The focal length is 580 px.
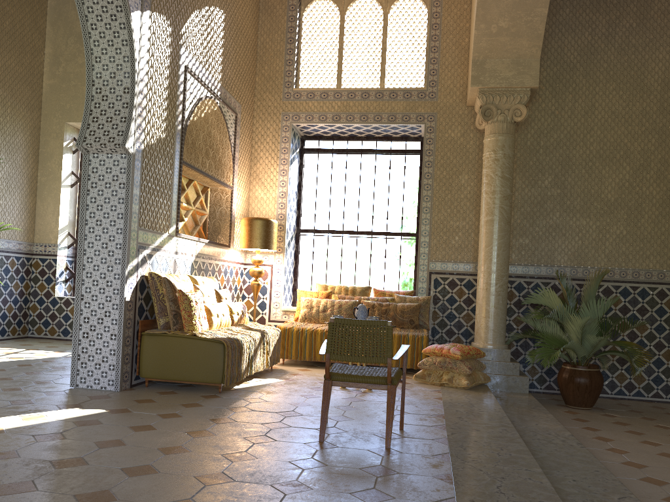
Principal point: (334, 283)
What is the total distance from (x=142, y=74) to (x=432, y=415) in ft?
19.2

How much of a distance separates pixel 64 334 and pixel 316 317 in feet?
19.8

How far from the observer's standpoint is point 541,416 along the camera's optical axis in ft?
27.3

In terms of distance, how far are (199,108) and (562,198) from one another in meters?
7.09

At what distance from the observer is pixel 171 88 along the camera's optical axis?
8.63m

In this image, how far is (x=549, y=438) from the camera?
6.98 m

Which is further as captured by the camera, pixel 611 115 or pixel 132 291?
pixel 611 115

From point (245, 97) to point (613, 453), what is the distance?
929 centimetres

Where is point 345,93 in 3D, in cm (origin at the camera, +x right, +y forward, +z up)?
(21, 1220, 401)

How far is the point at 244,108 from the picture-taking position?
1188cm

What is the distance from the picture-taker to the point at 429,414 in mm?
7114

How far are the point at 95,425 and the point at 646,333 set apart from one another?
9.98 m

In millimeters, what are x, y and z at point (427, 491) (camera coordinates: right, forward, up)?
(695, 4348, -1562)

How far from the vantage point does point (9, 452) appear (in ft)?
15.6

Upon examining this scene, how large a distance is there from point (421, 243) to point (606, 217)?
3601 millimetres

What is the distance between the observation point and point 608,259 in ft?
37.1

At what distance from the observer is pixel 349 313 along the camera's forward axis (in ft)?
37.2

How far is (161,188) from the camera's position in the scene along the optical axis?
332 inches

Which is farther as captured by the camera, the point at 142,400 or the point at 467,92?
the point at 467,92

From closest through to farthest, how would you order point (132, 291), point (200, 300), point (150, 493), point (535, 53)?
point (150, 493)
point (132, 291)
point (200, 300)
point (535, 53)

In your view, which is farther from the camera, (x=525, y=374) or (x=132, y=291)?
(x=525, y=374)

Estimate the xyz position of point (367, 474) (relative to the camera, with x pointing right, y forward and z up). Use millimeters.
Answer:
(260, 4659, -1542)

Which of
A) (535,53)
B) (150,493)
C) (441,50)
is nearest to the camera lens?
(150,493)
